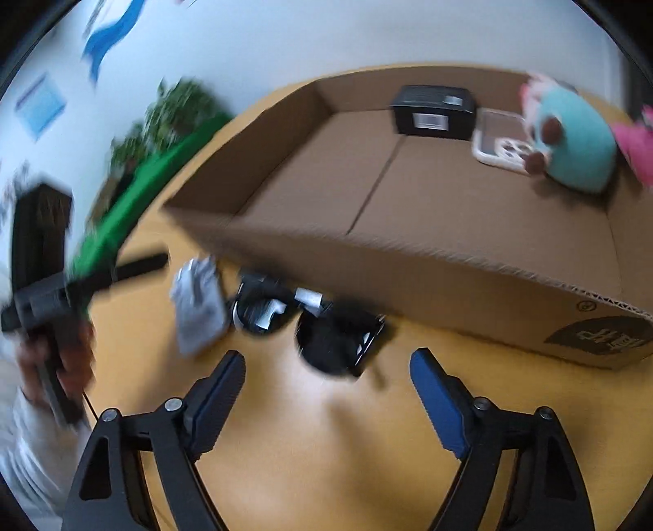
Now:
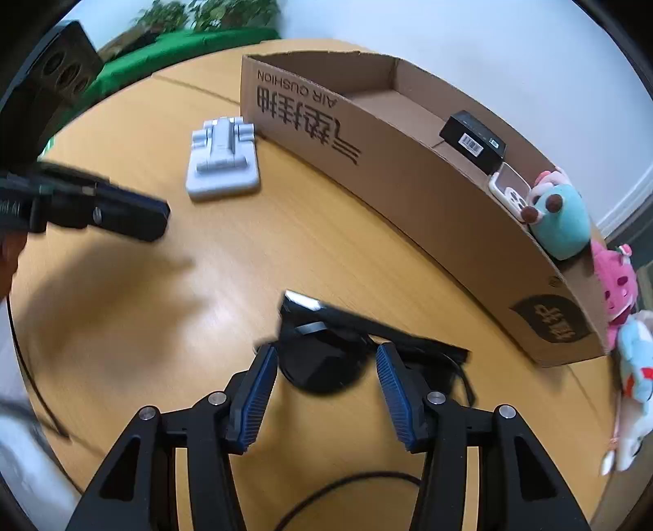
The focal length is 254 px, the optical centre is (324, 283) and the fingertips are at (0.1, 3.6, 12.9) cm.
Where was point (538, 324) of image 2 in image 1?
[591, 346]
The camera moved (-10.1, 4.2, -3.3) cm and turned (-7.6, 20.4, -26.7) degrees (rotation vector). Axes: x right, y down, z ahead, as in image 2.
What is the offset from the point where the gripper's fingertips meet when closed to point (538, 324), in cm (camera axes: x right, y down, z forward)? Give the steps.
In image 1: (591, 346)
Lens distortion: too large to triangulate
Depth: about 15.9 cm
Right of the camera: about 18.7 cm
Down from the camera: about 3.6 cm
Offset = (right, down, depth) - fingertips = (18.7, 3.6, 15.9) - (0.1, 3.6, 12.9) = (18.6, 0.0, 3.0) cm
Between the fingers? no
